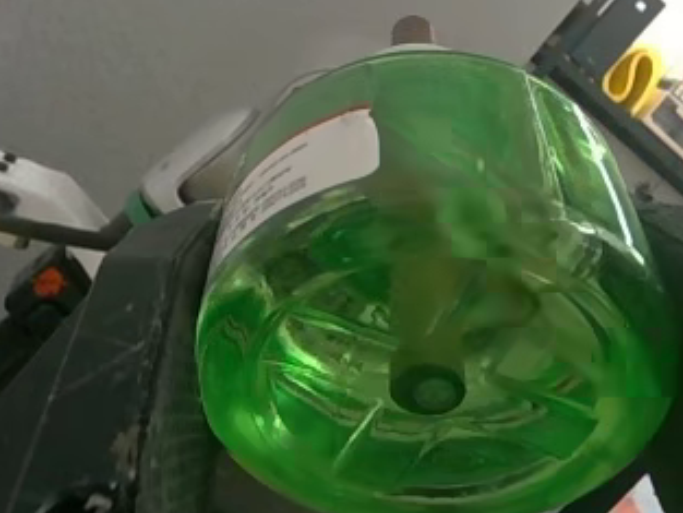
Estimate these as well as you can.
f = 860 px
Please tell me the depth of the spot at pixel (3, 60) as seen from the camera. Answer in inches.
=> 25.1 inches
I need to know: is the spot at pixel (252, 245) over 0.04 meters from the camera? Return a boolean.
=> true
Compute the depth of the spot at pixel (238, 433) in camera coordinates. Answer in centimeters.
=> 8.4 centimeters
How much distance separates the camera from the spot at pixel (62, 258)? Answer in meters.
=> 0.340 meters
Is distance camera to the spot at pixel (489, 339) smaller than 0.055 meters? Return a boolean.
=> false
